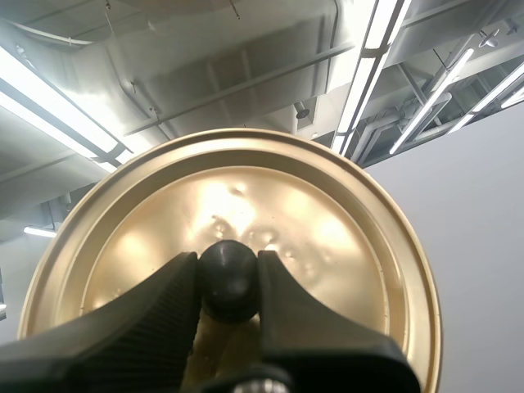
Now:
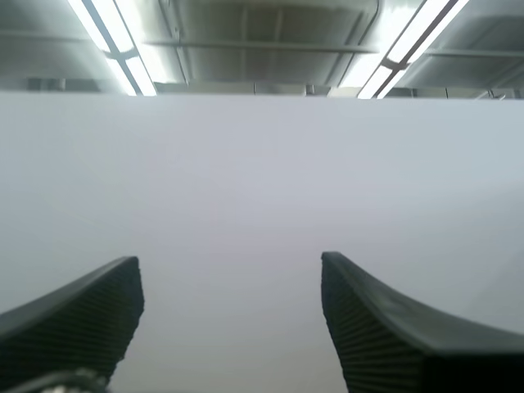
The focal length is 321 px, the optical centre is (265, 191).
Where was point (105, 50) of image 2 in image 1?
[92, 156]
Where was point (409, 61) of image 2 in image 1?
[389, 42]
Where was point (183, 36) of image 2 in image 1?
[160, 112]
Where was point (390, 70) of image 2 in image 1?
[373, 59]
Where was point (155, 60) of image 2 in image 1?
[144, 145]
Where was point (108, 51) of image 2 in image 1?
[95, 156]
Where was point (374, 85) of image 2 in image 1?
[362, 77]
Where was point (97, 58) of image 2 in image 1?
[89, 165]
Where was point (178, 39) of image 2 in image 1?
[157, 117]
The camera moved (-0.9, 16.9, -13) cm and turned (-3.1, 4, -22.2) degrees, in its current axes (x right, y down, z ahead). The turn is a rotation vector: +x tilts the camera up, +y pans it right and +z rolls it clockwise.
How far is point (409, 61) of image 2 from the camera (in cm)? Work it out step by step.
Same point in image 1: (389, 42)
Lens distortion: small
Without the rotation = (389, 42) rotated by (3.1, -4, 22.2) degrees = (416, 80)
Shift in y = 80 - 61 = 19 px
Pixels from centre = 80 - 191 = -111 px
Depth = (focal length * move down - pixels from centre * move ahead) / shift = (321 * 16.9 - (-111) * (-13)) / 19 = (5424.9 - 1443) / 19 = 3981.9 / 19 = 209.6 cm
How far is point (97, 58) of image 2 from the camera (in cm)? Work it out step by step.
Same point in image 1: (89, 165)
Lens distortion: small
Without the rotation = (89, 165) rotated by (3.1, -4, 22.2) degrees = (85, 74)
Shift in y = 74 - 58 = 16 px
Pixels from centre = 74 - 191 = -117 px
Depth = (focal length * move down - pixels from centre * move ahead) / shift = (321 * 16.9 - (-117) * (-13)) / 16 = (5424.9 - 1521) / 16 = 3903.9 / 16 = 244.0 cm
